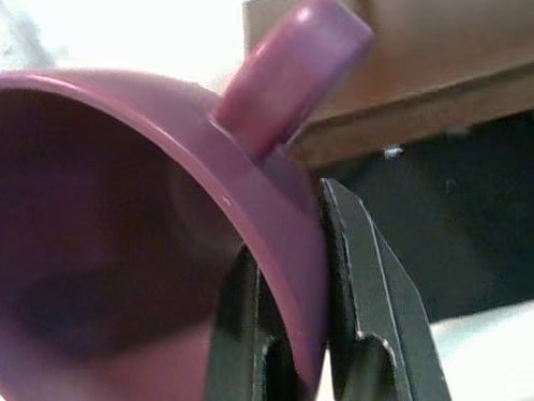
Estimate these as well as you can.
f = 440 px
> A hand reaching in from which edge of the photo is less likely to knock the mug, left or right?
Right
> To get the thick handle sliding away from the mug, which side of it do I hit, left or right, camera view?
Left
> In a y-up frame laid over the photo, is the y component of the offset vector from the mug toward the thick handle positive or negative?
Positive
